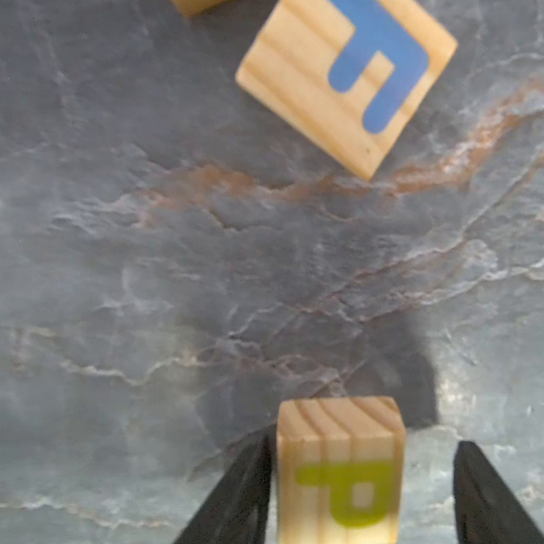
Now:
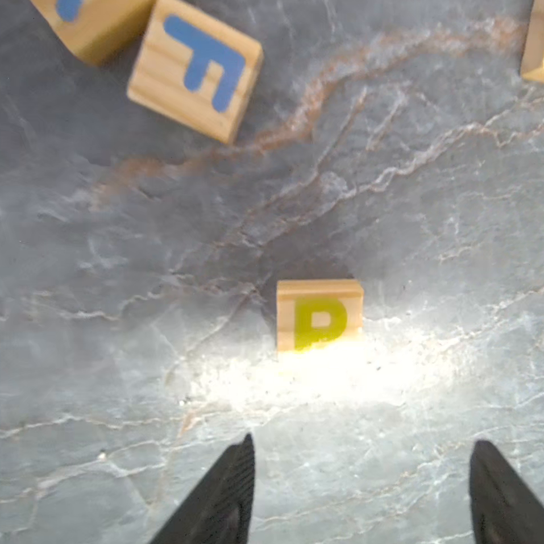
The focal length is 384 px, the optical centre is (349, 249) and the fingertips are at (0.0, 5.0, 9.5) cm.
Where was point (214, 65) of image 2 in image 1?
[381, 59]
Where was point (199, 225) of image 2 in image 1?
[284, 278]
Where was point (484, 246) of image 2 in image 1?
out of view
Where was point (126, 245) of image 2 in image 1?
[175, 287]
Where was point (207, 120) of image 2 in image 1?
[348, 141]
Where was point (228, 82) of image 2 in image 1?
[395, 89]
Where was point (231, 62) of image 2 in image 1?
[408, 59]
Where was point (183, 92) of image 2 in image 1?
[324, 90]
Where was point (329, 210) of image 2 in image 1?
[465, 292]
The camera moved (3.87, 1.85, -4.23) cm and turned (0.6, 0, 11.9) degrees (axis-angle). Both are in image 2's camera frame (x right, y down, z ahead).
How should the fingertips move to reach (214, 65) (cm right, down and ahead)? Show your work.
Same point in image 1: (381, 59)
Lens distortion: small
With the camera's turn undone = (381, 59) rotated by (-0.6, 0, -11.9) degrees = (342, 61)
Disparity in x = 342 - 214 = 128 px
Pixels from centre = 342 - 349 = -7 px
Depth = (focal length · move right - pixels from centre · move ahead) / disparity = (384 · 3.87 - (-7) · (-4.23)) / 128 = (1486.08 - 29.61) / 128 = 1456.47 / 128 = 11.4 cm
Right of the camera ≈ -4.0 cm
Down from the camera ≈ -5.1 cm
From the fingertips = (right, down, depth) - fingertips = (-4.0, -5.1, 11.4) - (0.0, 5.0, 9.5) = (-4.0, -10.1, 1.9) cm
Would closing now pinch that exact spot? no
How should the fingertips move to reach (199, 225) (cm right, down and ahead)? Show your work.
Same point in image 1: (284, 278)
Lens distortion: small
With the camera's turn undone = (284, 278) rotated by (-0.6, 0, -11.9) degrees = (292, 295)
Disparity in x = 292 - 199 = 93 px
Pixels from centre = 292 - 349 = -57 px
Depth = (focal length · move right - pixels from centre · move ahead) / disparity = (384 · 3.87 - (-57) · (-4.23)) / 93 = (1486.08 - 241.11) / 93 = 1244.97 / 93 = 13.4 cm
Right of the camera = (x - centre x) · depth / focal length = (199 - 349) · 13.4 / 384 = -5.2 cm
Down from the camera = (y - centre y) · depth / focal length = (225 - 249) · 13.4 / 384 = -0.8 cm
From the fingertips = (right, down, depth) - fingertips = (-5.2, -0.8, 13.4) - (0.0, 5.0, 9.5) = (-5.2, -5.8, 3.9) cm
Would closing now pinch that exact spot? no
